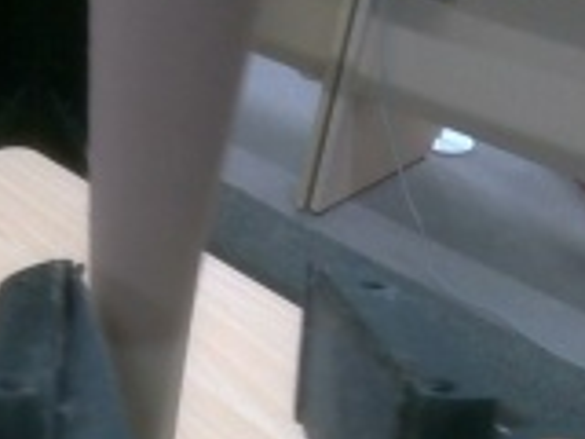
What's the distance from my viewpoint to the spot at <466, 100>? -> Roughly 1.97 m
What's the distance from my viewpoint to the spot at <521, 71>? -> Roughly 1.88 m
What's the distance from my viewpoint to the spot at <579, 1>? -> Roughly 1.77 m
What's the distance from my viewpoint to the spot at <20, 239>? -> Roughly 0.61 m
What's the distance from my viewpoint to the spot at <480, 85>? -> Roughly 1.94 m
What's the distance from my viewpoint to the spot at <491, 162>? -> Roughly 2.82 m
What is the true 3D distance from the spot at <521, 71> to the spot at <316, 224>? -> Roughly 0.66 m
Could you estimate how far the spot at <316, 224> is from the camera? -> Roughly 2.26 m
